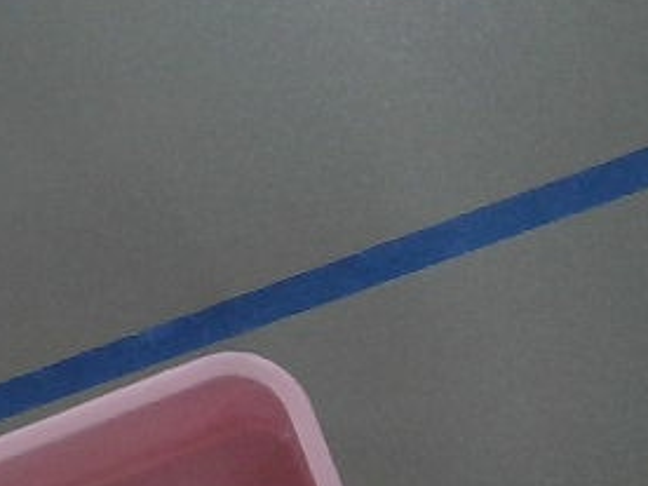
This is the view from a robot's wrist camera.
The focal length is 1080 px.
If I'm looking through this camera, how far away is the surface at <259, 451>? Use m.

That's 0.287 m.

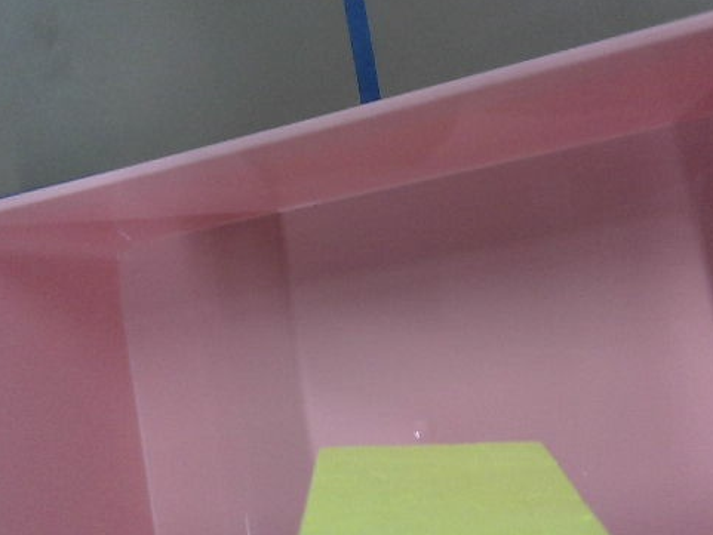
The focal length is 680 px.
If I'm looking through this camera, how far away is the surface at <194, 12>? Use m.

That's 0.351 m.

